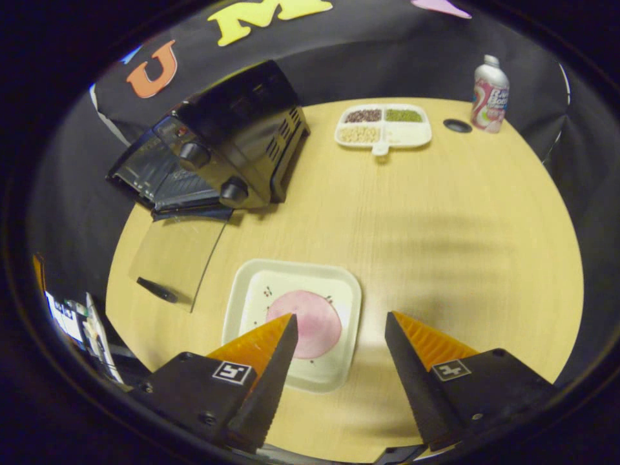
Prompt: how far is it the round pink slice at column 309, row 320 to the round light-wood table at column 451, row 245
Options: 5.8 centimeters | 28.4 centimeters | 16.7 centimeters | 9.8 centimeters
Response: 16.7 centimeters

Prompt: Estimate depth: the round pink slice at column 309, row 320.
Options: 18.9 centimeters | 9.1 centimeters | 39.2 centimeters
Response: 18.9 centimeters

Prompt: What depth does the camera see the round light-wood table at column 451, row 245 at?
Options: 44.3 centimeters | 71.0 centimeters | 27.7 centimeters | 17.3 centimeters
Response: 17.3 centimeters

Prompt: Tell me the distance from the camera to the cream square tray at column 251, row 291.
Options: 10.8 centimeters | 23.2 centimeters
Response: 23.2 centimeters

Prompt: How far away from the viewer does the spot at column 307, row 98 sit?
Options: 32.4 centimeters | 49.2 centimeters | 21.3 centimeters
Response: 49.2 centimeters

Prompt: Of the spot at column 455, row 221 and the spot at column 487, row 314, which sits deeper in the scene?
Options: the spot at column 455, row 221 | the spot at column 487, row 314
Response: the spot at column 455, row 221

